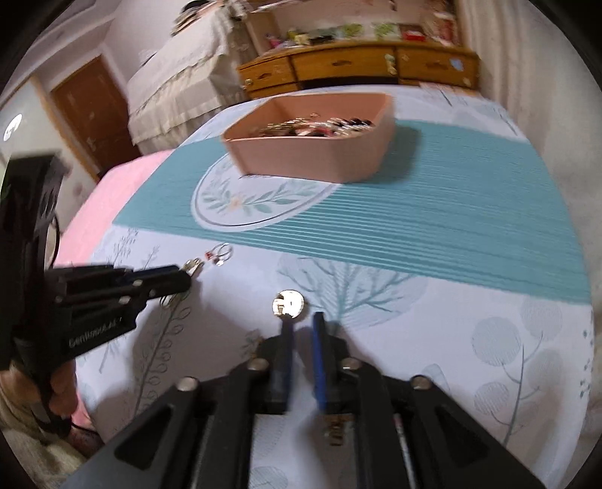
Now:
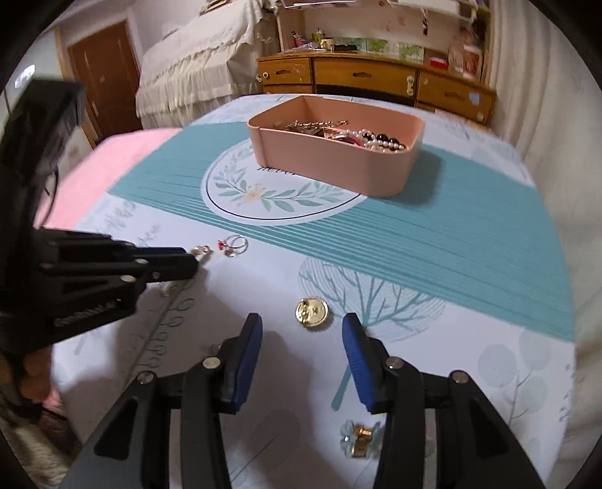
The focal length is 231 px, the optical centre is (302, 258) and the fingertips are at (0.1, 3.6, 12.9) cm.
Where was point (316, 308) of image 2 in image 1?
[292, 301]
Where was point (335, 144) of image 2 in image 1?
[303, 140]
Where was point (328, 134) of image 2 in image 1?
[300, 130]
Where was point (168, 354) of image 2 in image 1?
[172, 359]
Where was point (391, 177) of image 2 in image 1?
[362, 160]
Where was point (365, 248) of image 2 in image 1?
[340, 236]
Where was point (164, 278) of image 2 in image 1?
[161, 293]
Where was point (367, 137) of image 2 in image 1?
[338, 125]
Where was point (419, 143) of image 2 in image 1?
[393, 120]
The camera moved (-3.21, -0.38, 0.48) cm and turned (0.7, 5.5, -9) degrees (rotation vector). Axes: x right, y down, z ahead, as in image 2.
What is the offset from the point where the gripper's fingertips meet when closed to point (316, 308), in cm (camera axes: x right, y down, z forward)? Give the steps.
Match in image 1: (292, 301)
Lens distortion: small
Corrected for the turn = (292, 301) rotated by (-0.7, -5.5, 9) degrees = (263, 300)
Parallax in x = 263 - 316 = -53 px
Pixels from centre = 263 - 302 = -39 px
Depth = (focal length * move right - pixels from centre * move ahead) / parallax = (231 * (-3.21) - (-39) * 0.48) / (-53) = (-741.51 - (-18.72)) / (-53) = -722.79 / (-53) = 13.6 cm
Right of the camera = (x - centre x) * depth / focal length = (316 - 302) * 13.6 / 231 = 0.8 cm
Down from the camera = (y - centre y) * depth / focal length = (308 - 258) * 13.6 / 231 = 2.9 cm
Offset = (right, down, depth) - fingertips = (0.8, 2.9, 13.6) - (0.1, 3.6, 12.9) = (0.7, -0.7, 0.7) cm
Would closing now pinch that exact spot? maybe
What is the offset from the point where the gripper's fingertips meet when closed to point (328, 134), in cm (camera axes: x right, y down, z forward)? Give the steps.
Match in image 1: (300, 130)
Lens distortion: significant, but it mostly cancels in the depth
Corrected for the turn = (300, 130) rotated by (-0.7, -5.5, 9) degrees = (298, 133)
Parallax in x = 298 - 328 = -30 px
Pixels from centre = 298 - 302 = -4 px
Depth = (focal length * move right - pixels from centre * move ahead) / parallax = (231 * (-3.21) - (-4) * 0.48) / (-30) = (-741.51 - (-1.92)) / (-30) = -739.59 / (-30) = 24.7 cm
Right of the camera: about 3.1 cm
Down from the camera: about -14.9 cm
Offset = (right, down, depth) - fingertips = (3.1, -14.9, 24.7) - (0.1, 3.6, 12.9) = (3.0, -18.5, 11.8) cm
Would closing now pinch that exact spot? no
